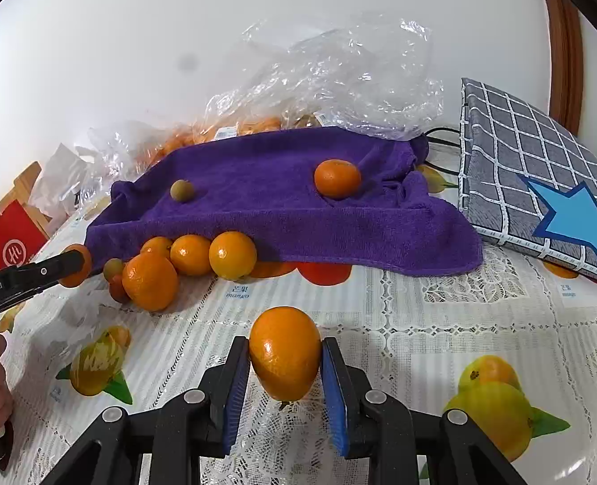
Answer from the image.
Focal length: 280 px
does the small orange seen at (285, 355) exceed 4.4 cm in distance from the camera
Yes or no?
yes

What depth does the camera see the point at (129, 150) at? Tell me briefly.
I'd say 40.1 cm.

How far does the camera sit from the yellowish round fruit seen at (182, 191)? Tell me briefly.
29.0 cm or so.

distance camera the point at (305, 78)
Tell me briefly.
Around 39.6 cm.

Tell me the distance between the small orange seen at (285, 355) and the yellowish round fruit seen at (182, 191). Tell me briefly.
My estimate is 25.1 cm.

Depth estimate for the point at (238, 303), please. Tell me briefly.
Estimated at 17.6 cm.

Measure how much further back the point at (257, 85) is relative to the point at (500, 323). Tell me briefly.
The point at (257, 85) sits 30.9 cm further back.

